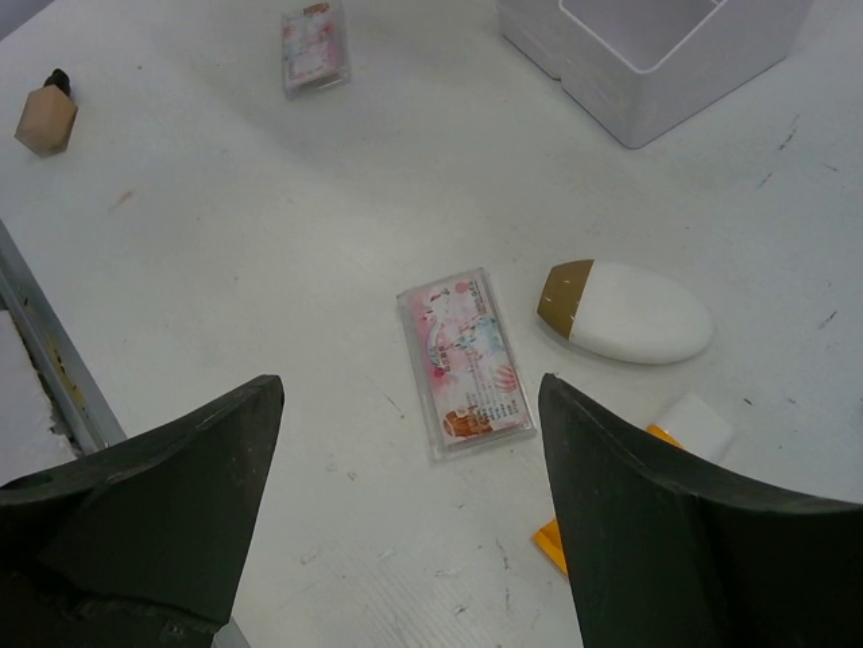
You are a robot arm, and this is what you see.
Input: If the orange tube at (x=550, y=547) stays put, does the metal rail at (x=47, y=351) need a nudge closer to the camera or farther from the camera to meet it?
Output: Closer.
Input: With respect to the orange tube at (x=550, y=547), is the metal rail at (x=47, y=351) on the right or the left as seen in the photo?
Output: Left.
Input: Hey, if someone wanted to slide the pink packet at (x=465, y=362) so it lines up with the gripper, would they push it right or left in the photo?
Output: Left.
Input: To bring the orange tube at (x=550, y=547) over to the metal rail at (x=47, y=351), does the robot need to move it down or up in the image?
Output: Up.
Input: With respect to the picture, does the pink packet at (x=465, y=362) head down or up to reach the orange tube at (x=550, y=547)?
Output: Down.
